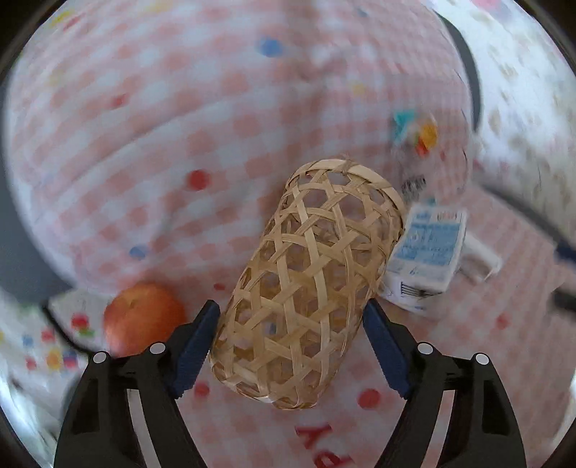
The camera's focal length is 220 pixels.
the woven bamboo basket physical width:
6 cm
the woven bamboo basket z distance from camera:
10 cm
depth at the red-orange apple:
14 cm
